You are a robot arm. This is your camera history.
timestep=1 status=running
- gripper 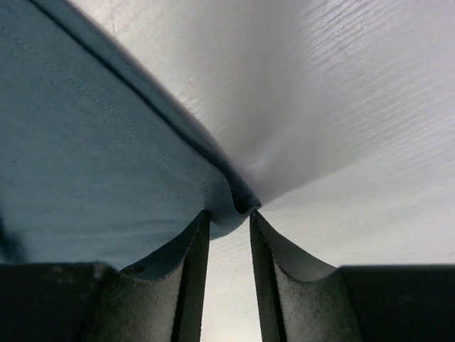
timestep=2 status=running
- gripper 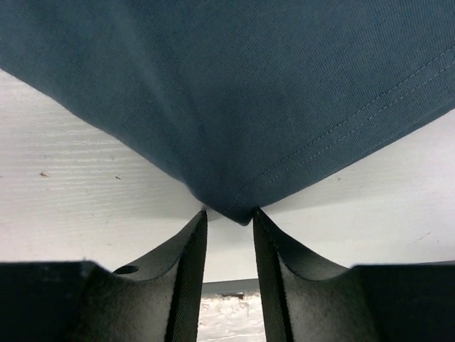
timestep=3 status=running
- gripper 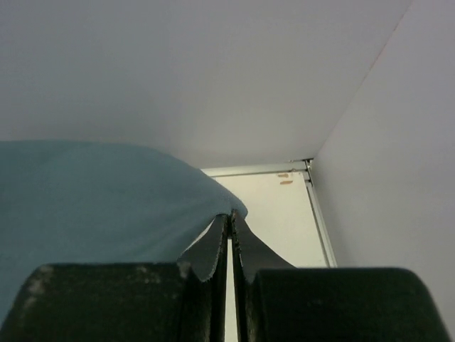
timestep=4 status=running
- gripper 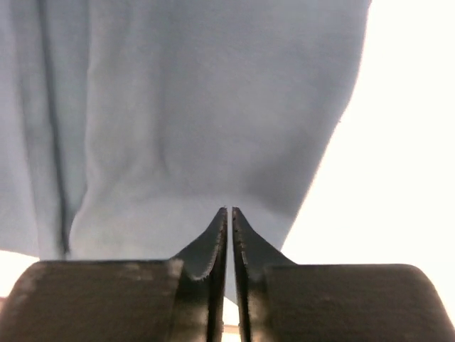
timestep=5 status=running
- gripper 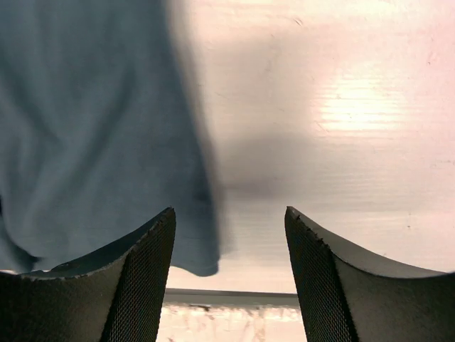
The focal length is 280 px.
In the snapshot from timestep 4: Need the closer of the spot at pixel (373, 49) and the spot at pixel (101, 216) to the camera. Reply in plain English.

It's the spot at pixel (373, 49).

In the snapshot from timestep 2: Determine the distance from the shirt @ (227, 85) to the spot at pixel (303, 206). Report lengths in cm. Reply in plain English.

Straight line: 7.9 cm.

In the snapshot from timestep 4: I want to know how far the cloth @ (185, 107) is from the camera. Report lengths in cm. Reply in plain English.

Estimated at 15.0 cm.

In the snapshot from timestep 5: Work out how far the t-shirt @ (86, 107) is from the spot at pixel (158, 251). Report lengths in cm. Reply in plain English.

The distance is about 9.4 cm.

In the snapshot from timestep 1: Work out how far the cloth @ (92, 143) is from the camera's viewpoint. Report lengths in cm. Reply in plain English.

It's roughly 12.6 cm from the lens.

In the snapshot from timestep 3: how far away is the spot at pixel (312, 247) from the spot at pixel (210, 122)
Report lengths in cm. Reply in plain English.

33.4 cm

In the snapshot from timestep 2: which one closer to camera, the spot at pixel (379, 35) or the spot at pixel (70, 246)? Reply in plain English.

Closer: the spot at pixel (379, 35)

